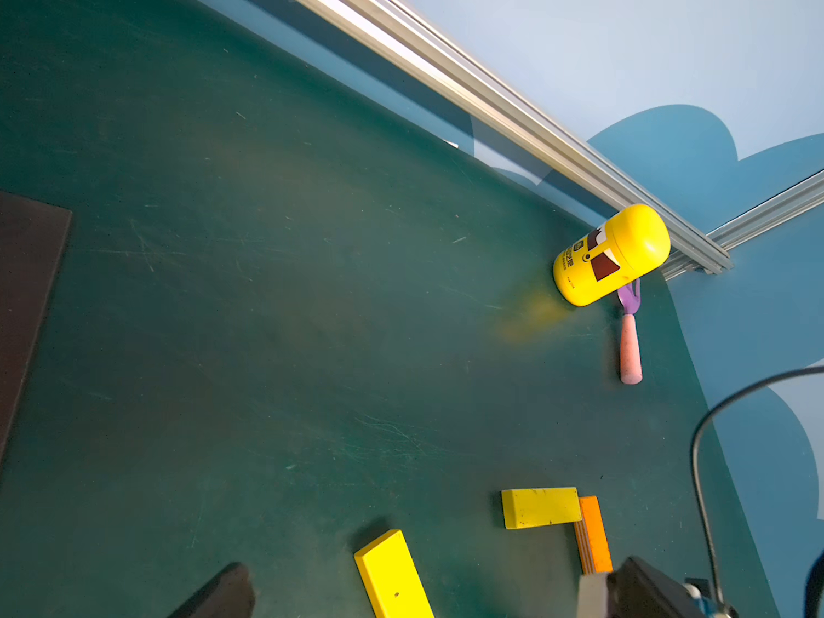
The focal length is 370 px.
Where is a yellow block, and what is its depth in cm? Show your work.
Location: (388, 573)
Opposite edges: (374, 610), (424, 591)
Size in pixels = √((424 - 374)² + (610 - 591)²) = 53 px
Actual size ≈ 3.1 cm
Depth = focal length × actual size / size in pixels = 370 × 3.1 / 53 = 21.6 cm
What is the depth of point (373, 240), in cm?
30.7
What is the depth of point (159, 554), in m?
0.174
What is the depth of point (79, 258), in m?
0.190
